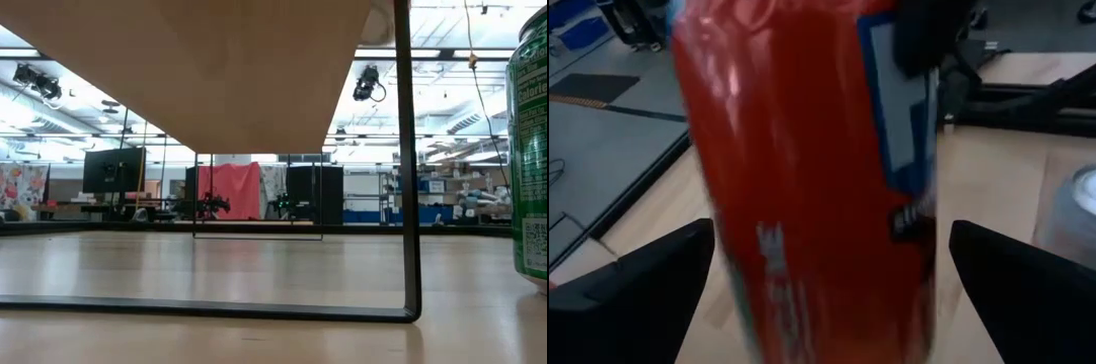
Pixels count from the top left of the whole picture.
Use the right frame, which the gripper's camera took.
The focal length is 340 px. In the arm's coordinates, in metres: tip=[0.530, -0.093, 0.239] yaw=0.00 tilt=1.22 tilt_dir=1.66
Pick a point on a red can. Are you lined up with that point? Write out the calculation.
Red can: pixel (792, 143)
Going straight down, the gripper lands at: (835, 236)
Error right in the image: about -0.002 m
Error up in the image: about -0.011 m (measured in the arm's xy plane; from this camera angle, the point appears above the landing spot)
Image right, in the arm's axes = (cos(yaw), sin(yaw)) = (cos(0.00), sin(0.00)) = (1.000, 0.000)
Image up, in the arm's axes = (-sin(yaw), cos(yaw)) = (0.000, 1.000)
Move = error right * image right + error up * image up = -0.002 * (1.000, 0.000) + (-0.011) * (0.000, 1.000) = (-0.002, -0.011) m
Target = tip + move = (0.530, -0.093) + (-0.002, -0.011) = (0.528, -0.104) m
Length of the move = sqrt((-0.002)^2 + (-0.011)^2) = 0.011 m
Lined up (within 0.02 m)? 0.011 < 0.02, so yes
